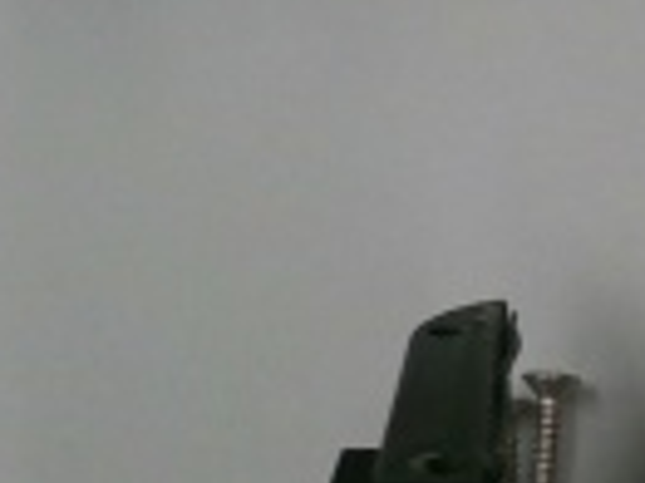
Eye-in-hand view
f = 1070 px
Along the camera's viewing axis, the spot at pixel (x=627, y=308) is 12.9cm out.
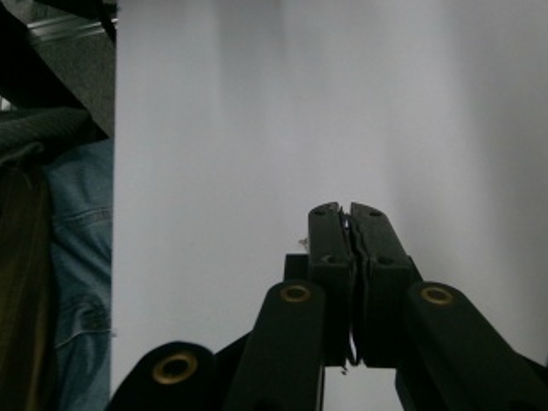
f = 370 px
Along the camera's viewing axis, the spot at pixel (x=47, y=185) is 34.4cm out.
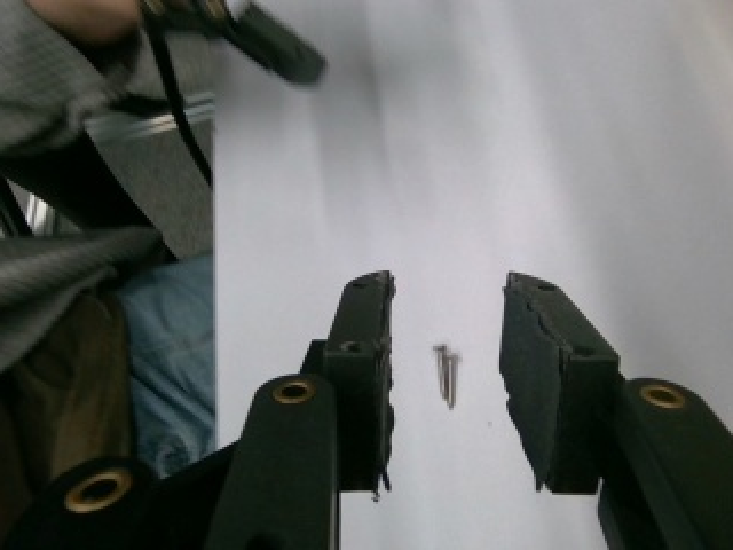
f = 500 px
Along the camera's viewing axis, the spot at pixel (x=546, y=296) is 9.1cm out.
